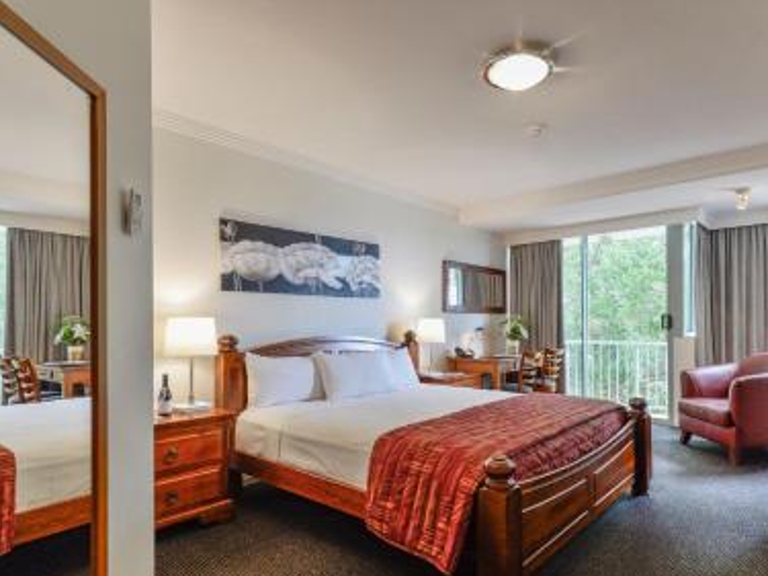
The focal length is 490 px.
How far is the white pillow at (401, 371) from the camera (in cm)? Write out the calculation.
Opposite edges: (398, 348), (408, 388)
Actual span ≈ 34.5 cm
Span in pixels = √((408 − 398)² + (388 − 348)²) = 41 px
Depth = focal length × actual span ÷ span in pixels = 490 × 34.5 ÷ 41 = 412.3 cm
